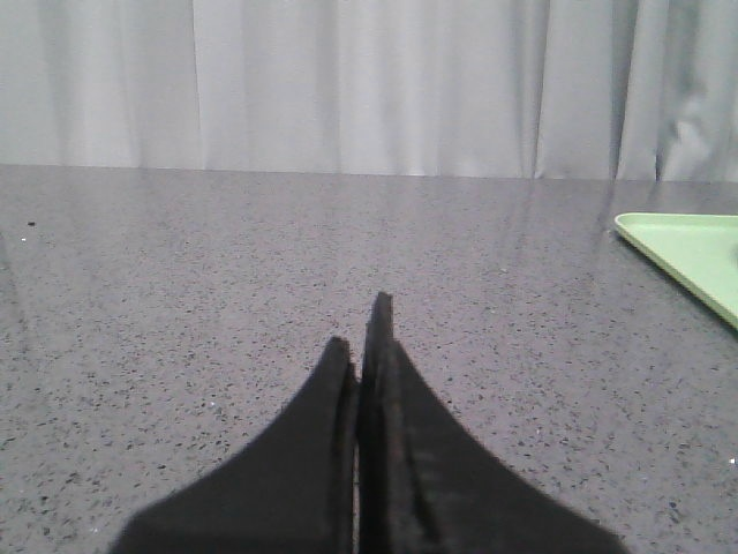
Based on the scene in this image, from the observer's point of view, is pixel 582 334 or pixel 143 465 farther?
pixel 582 334

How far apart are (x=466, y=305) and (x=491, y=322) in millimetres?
27

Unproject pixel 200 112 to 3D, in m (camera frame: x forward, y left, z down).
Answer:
(0.726, 0.217, -0.177)

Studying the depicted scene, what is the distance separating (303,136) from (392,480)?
2.282 ft

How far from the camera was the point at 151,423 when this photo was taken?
0.854 ft

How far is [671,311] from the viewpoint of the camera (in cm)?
38.4

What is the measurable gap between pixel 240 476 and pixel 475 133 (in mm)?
710

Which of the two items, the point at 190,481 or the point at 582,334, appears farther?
the point at 582,334

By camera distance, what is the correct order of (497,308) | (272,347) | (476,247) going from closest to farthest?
1. (272,347)
2. (497,308)
3. (476,247)

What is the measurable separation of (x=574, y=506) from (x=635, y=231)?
37.8 cm

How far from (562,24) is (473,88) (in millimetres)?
123

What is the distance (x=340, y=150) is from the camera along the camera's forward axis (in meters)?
0.744

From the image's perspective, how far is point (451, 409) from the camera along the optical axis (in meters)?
0.275

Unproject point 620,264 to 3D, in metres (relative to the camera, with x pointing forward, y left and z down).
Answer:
(0.463, -0.204, 0.011)

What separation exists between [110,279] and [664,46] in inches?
26.59

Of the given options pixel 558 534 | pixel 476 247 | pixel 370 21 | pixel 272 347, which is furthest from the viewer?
pixel 370 21

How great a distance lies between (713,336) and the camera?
1.155ft

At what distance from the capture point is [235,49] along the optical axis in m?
0.699

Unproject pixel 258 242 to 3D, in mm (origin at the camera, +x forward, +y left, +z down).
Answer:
(494, 97, -7)

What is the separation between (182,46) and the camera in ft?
2.289

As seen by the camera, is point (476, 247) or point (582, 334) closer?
point (582, 334)

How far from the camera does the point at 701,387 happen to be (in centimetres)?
30.0

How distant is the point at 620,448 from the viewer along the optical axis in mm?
252
